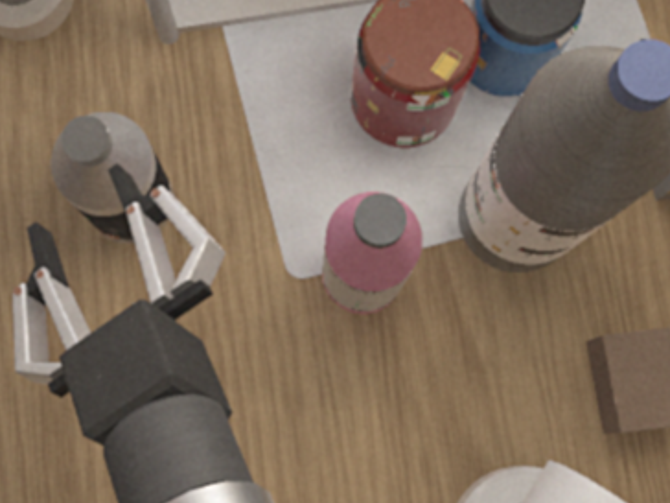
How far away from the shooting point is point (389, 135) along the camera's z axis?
0.760 meters

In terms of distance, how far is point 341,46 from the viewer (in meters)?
0.805

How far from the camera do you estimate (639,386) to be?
72.0cm

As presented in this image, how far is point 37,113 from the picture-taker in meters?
0.791

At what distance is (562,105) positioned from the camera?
1.723 feet

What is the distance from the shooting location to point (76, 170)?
0.637 meters

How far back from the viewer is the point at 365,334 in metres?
0.766

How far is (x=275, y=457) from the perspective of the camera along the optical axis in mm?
748
